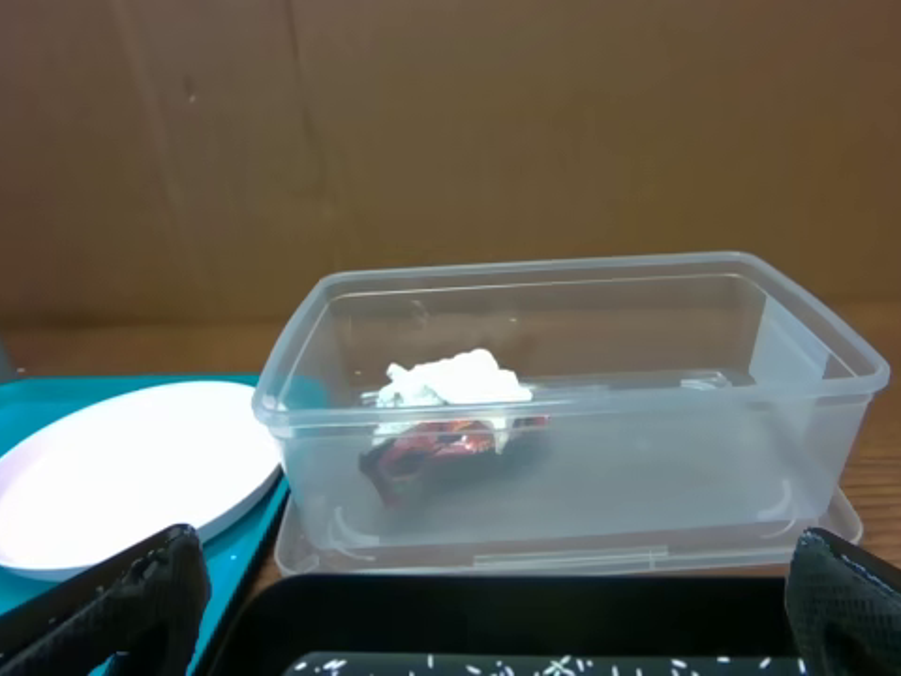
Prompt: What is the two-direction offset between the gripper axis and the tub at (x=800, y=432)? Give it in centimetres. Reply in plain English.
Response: To line the gripper up with the tub at (x=800, y=432) in its own frame, it should move 15.0 centimetres right and 9.7 centimetres down.

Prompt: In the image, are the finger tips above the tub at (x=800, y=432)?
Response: No.

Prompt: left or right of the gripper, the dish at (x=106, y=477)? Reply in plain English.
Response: The dish at (x=106, y=477) is positioned to the gripper's left.

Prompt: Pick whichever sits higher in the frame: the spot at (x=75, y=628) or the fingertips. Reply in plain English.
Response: The fingertips are higher in the frame.

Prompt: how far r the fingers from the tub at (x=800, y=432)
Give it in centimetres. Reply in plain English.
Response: The tub at (x=800, y=432) is located 25.4 centimetres from the end effector's fingertips.

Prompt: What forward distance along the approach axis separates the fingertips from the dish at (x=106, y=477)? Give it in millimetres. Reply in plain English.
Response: To be level with the dish at (x=106, y=477), the gripper must still advance 247 millimetres.

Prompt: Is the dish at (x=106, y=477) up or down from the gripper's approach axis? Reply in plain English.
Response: To aim directly at the dish at (x=106, y=477), the end effector must shift, in its own frame, down.

